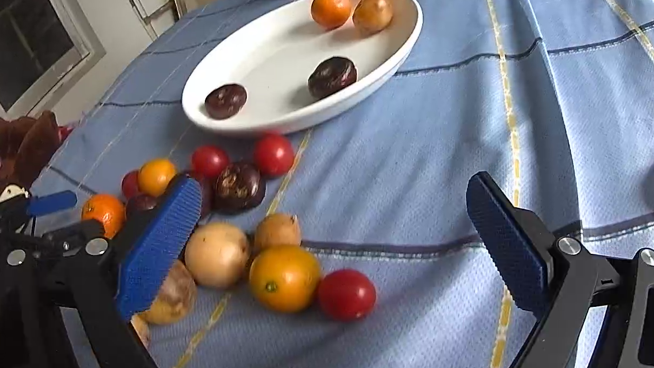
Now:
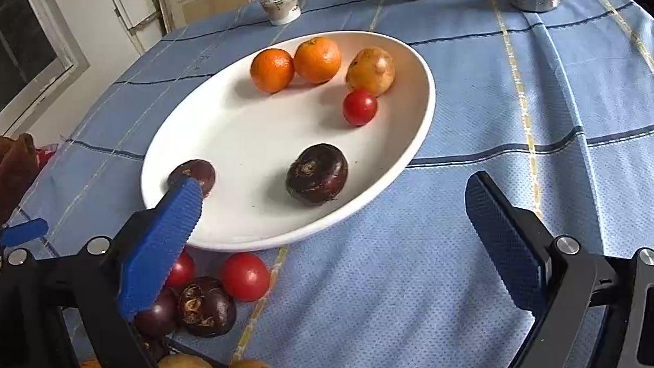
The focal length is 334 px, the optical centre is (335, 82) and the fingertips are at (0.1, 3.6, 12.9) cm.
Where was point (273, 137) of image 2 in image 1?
[294, 65]
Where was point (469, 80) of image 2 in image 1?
[453, 18]
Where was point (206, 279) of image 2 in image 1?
[240, 162]
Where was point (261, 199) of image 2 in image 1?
[286, 105]
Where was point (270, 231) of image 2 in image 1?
[295, 116]
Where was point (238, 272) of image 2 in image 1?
[268, 151]
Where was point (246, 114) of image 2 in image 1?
[271, 51]
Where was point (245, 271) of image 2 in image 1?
[274, 150]
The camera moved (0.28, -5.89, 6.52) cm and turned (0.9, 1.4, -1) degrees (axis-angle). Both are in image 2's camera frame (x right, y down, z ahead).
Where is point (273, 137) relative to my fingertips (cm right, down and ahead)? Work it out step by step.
Same point in image 1: (294, 65)
Lens distortion: small
Corrected for the turn = (294, 65) rotated by (-0.9, -1.4, 1) degrees = (286, 69)
Disparity in y = 69 - 137 = -68 px
Pixels from centre = 69 - 82 = -13 px
Depth = (focal length * move down - pixels from centre * move ahead) / disparity = (334 * (-5.89) - (-13) * 6.52) / (-68) = (-1967.26 - (-84.76)) / (-68) = -1882.5 / (-68) = 27.7 cm
Right of the camera = (x - centre x) * depth / focal length = (273 - 335) * 27.7 / 334 = -5.1 cm
Down from the camera = (y - centre y) * depth / focal length = (137 - 82) * 27.7 / 334 = 4.6 cm
From the fingertips = (right, down, depth) - fingertips = (-5.1, 4.6, 27.7) - (0.1, 3.6, 12.9) = (-5.2, 1.0, 14.8) cm
Would closing now pinch that exact spot? no
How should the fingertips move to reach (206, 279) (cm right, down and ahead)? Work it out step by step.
Same point in image 1: (240, 162)
Lens distortion: too large to triangulate
Depth by eye: about 16.6 cm
Right of the camera: about -7.8 cm
Down from the camera: about 11.9 cm
From the fingertips = (right, down, depth) - fingertips = (-7.8, 11.9, 16.6) - (0.1, 3.6, 12.9) = (-7.9, 8.3, 3.7) cm
Would closing now pinch that exact spot? no
